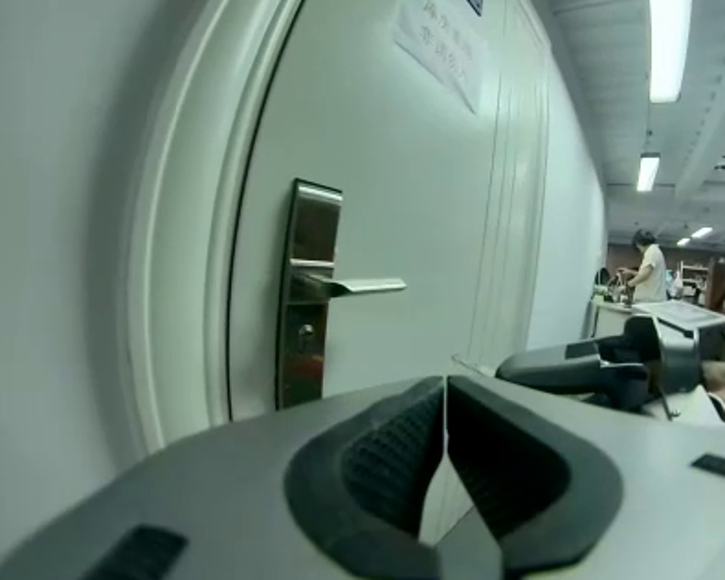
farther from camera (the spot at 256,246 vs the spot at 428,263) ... the spot at 428,263
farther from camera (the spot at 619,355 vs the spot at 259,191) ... the spot at 259,191
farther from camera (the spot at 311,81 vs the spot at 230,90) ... the spot at 311,81
